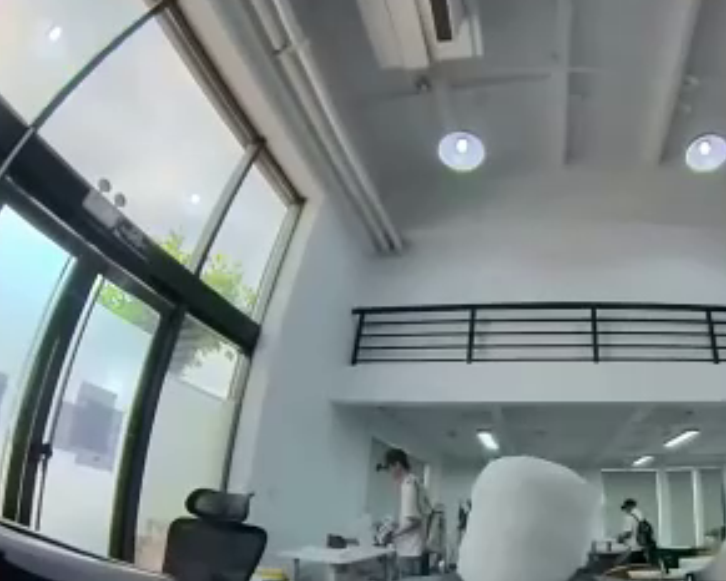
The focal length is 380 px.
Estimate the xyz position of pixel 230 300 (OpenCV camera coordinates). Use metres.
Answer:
(-1.268, 0.065, 3.904)

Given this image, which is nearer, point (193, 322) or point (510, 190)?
point (193, 322)

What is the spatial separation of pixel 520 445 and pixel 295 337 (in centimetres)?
439.8

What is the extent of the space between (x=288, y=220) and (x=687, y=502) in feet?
25.465

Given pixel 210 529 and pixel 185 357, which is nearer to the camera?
pixel 210 529

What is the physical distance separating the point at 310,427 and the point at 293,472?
0.535 m

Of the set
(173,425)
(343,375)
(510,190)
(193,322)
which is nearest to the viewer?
(173,425)

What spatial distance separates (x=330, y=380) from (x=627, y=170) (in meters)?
4.948

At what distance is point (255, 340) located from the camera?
394.4cm

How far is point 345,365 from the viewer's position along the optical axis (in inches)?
187.93

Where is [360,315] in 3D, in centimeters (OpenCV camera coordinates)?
(-3.8, 32.1, 519.4)

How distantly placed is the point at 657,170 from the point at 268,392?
5.719 m

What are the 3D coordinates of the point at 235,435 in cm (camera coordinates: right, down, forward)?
(-122.8, 124.4, 349.4)

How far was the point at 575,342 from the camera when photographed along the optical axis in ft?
12.410

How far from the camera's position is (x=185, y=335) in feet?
11.154

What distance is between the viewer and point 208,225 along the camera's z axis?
143.99 inches

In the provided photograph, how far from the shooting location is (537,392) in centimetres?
350.2

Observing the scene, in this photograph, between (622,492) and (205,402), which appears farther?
(622,492)

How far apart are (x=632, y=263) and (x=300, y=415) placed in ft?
14.098

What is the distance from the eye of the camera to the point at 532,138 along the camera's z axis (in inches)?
189.42

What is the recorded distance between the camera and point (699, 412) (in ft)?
10.504

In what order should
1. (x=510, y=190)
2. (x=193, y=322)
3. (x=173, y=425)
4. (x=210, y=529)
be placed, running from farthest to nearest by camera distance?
1. (x=510, y=190)
2. (x=193, y=322)
3. (x=173, y=425)
4. (x=210, y=529)

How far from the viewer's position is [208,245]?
3.536 metres
